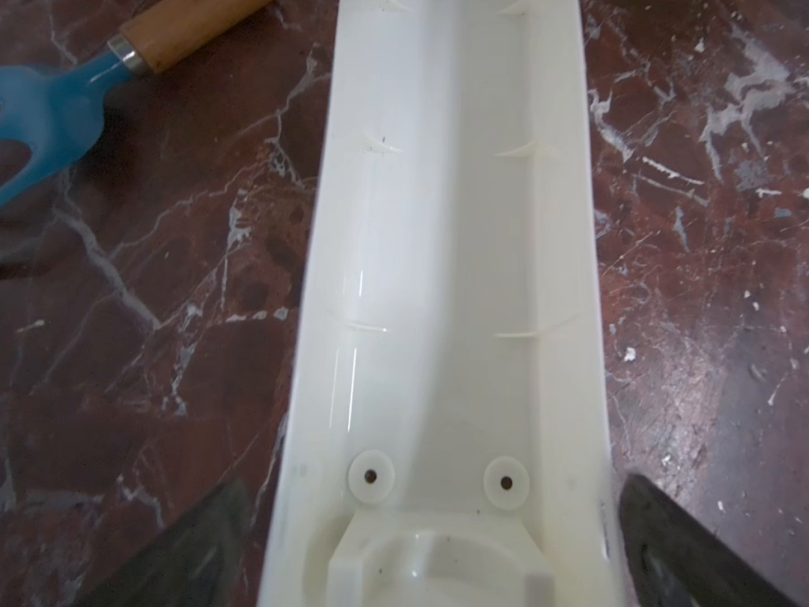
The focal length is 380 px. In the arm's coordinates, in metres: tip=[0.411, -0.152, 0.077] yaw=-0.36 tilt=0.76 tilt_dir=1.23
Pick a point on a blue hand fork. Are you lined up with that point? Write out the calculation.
Blue hand fork: pixel (51, 115)
Spot straight below the gripper: (435, 459)
Gap right in the image ≈ -0.173 m
Gap up in the image ≈ 0.140 m
Image right, in the arm's axes = (cos(yaw), sin(yaw)) = (cos(-0.36), sin(-0.36)) = (0.936, -0.352)
Image up, in the arm's axes = (-sin(yaw), cos(yaw)) = (0.352, 0.936)
Move = gap right * image right + gap up * image up = -0.173 * (0.936, -0.352) + 0.140 * (0.352, 0.936) = (-0.113, 0.192) m
Goal = tip + move = (0.411, -0.152) + (-0.113, 0.192) = (0.298, 0.040) m
Length of the move = sqrt((-0.113)^2 + 0.192^2) = 0.223 m
Lined up (within 0.02 m)? 0.223 >= 0.02, so no
